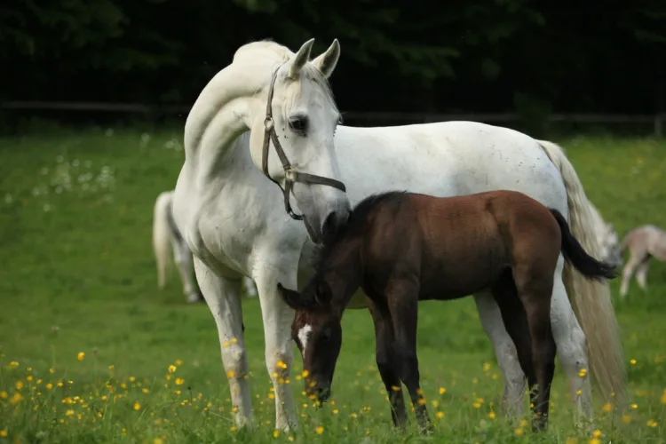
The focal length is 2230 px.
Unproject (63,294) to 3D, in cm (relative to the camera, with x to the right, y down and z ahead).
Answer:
(-372, 100, 3075)

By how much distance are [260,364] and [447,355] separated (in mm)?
3213

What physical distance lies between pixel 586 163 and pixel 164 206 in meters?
14.9

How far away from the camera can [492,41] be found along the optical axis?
55.0 m

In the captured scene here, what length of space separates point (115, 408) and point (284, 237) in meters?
1.24

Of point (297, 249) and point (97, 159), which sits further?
point (97, 159)

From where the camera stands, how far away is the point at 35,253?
1356 inches

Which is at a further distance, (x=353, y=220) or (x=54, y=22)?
(x=54, y=22)

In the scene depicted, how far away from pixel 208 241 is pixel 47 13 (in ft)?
125

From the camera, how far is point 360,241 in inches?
414

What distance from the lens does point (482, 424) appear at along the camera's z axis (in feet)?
29.8

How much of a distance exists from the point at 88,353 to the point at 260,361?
2948 mm

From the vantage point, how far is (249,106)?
1095 centimetres

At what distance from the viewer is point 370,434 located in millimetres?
9297

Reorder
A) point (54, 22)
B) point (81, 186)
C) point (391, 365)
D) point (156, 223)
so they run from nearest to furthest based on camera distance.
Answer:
point (391, 365) → point (156, 223) → point (81, 186) → point (54, 22)

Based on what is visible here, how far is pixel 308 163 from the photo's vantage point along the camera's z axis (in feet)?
33.6

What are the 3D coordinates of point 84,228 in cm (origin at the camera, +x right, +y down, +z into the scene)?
(-413, 11, 3703)

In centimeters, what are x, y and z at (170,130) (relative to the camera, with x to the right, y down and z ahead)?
(-359, -203, 4906)

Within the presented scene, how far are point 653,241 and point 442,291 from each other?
65.3 feet

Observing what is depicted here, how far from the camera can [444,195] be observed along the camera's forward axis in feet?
41.5

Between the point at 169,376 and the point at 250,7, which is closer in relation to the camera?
the point at 169,376

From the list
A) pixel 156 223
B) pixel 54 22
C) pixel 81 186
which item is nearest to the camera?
pixel 156 223

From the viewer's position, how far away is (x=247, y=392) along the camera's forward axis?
11844 mm
